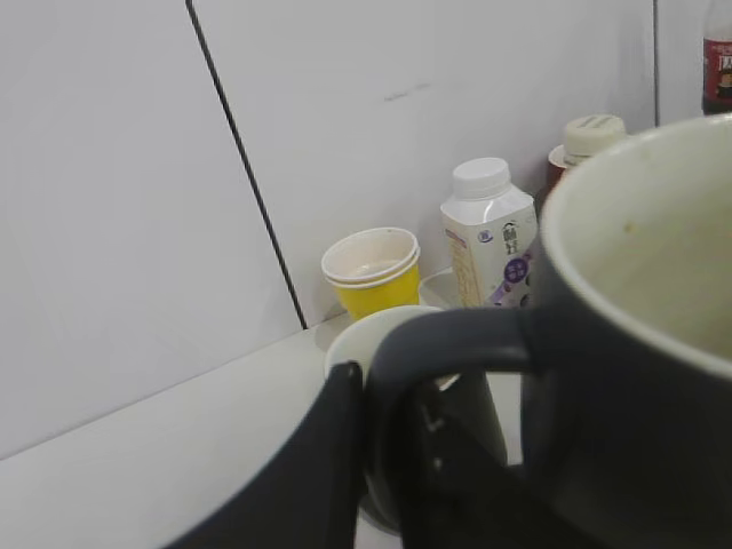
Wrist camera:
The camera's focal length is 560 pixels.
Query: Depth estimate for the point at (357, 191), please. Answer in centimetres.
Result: 46.8cm
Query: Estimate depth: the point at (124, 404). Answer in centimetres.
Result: 45.2cm
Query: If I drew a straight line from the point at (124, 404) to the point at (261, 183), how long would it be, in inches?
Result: 8.2in
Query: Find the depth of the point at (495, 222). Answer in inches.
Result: 15.3in
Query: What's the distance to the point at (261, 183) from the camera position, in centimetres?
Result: 43.3cm
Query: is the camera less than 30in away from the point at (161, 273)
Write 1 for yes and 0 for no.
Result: 1
